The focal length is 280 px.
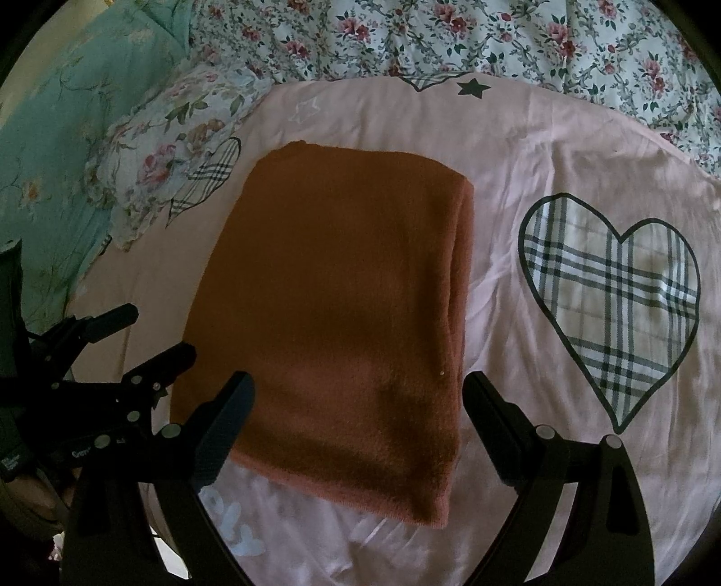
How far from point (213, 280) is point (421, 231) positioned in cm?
18.5

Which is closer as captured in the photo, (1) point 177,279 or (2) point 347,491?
(2) point 347,491

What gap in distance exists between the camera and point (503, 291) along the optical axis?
0.197 metres

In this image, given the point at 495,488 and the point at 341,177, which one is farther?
the point at 341,177

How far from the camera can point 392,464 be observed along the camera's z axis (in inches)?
5.08

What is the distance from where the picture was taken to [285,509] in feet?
0.526

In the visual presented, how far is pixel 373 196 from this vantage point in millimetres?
205

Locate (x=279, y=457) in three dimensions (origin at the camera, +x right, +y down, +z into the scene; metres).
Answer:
(-0.051, 0.101, 0.151)

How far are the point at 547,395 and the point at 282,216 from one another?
25.2 cm

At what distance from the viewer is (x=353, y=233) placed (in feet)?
0.644

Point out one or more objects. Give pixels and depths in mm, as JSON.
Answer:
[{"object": "bed", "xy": [563, 149], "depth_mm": 205}]

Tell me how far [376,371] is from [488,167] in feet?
0.711

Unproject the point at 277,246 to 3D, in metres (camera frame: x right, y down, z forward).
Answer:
(-0.065, -0.042, 0.215)

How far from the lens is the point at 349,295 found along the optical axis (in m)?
0.176

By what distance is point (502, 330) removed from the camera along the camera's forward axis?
0.185m

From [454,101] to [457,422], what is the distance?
33.4cm

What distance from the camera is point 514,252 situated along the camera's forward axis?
205mm

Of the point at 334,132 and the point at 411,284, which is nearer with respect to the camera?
the point at 411,284
